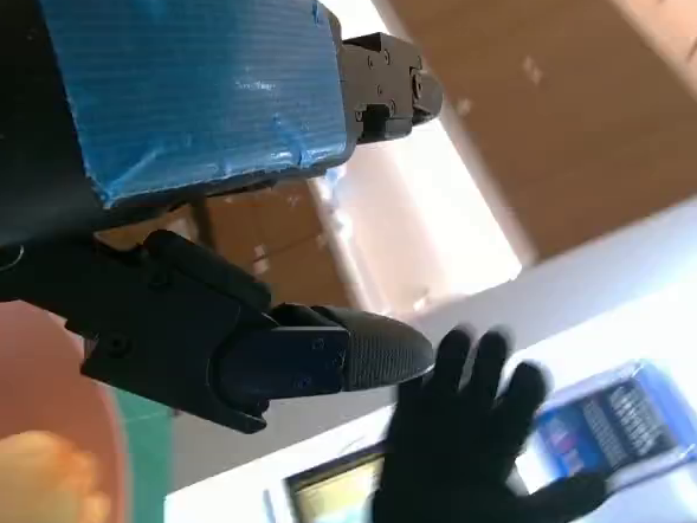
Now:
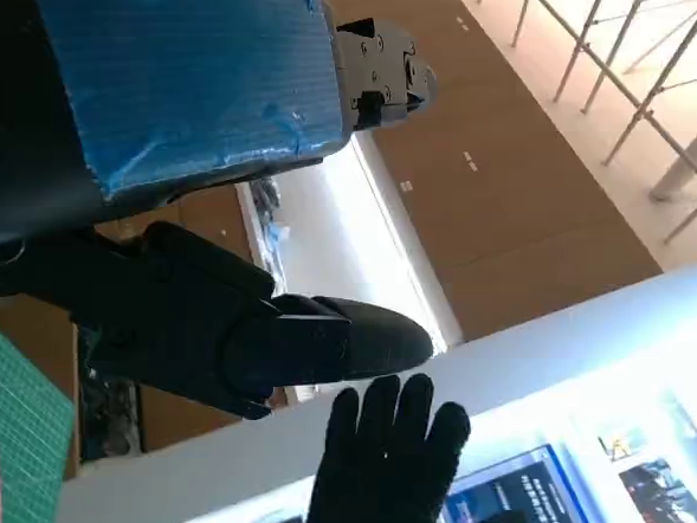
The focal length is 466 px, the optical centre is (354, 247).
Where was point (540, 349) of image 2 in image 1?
[627, 263]
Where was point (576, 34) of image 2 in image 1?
out of view
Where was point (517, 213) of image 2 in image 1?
[588, 123]
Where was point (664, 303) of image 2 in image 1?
out of view
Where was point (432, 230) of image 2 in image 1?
[495, 151]
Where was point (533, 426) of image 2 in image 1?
[621, 343]
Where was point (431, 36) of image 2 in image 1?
out of view
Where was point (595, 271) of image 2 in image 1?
[682, 177]
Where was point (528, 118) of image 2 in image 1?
[596, 14]
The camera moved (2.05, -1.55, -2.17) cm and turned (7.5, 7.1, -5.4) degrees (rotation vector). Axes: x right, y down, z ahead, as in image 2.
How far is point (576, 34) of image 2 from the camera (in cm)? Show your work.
Match in image 1: out of view, so can't triangulate
Depth ≈ 261.6 cm
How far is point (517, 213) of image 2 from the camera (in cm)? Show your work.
Match in image 1: (588, 123)
Lens distortion: small
Without the rotation = (588, 123) rotated by (-7.5, -7.1, 5.4) degrees = (522, 209)
Shift in x = 522 - 517 = 5 px, too small to triangulate
Depth ≈ 192.3 cm
